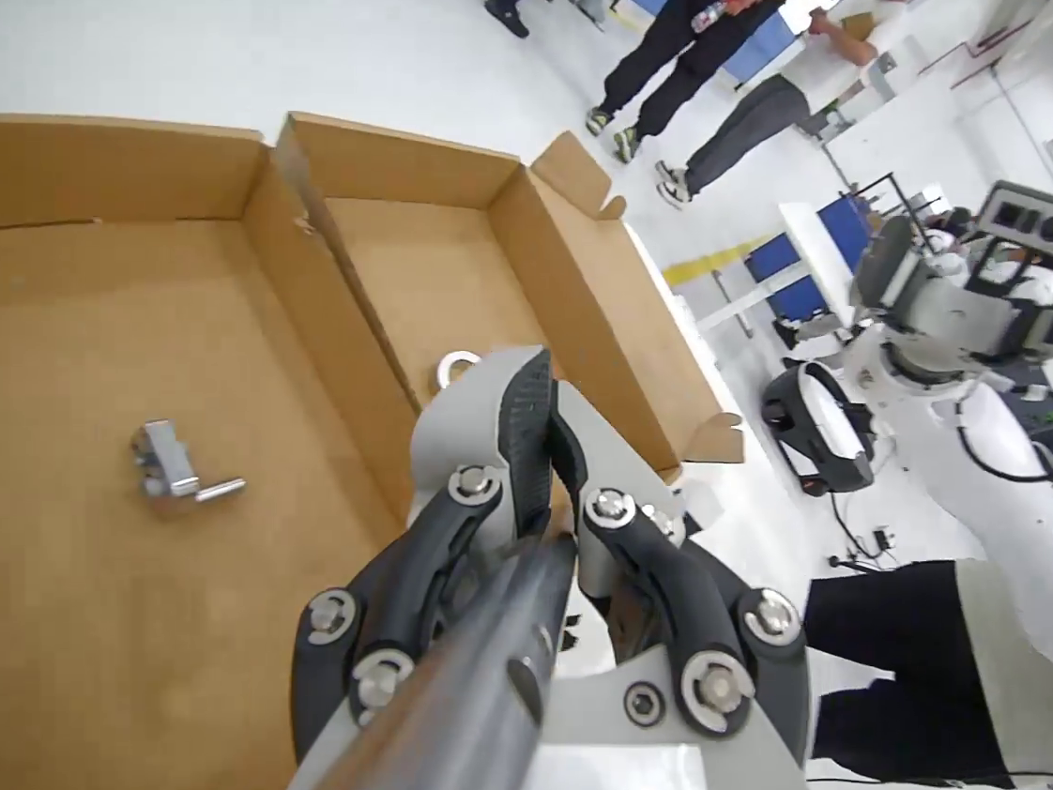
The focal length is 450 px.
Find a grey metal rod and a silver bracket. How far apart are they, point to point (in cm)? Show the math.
Grey metal rod: pixel (490, 682), depth ≈ 5.9 cm
Silver bracket: pixel (166, 471), depth ≈ 18.5 cm
Difference in the image plane ≈ 15.6 cm
Depth difference = 18.5 - 5.9 = 12.6 cm
Distance = √(difference in the image plane² + depth difference²) = √(15.6² + 12.6²) = 20.1 cm
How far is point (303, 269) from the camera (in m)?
0.258
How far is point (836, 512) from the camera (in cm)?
257.0
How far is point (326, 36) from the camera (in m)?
1.331
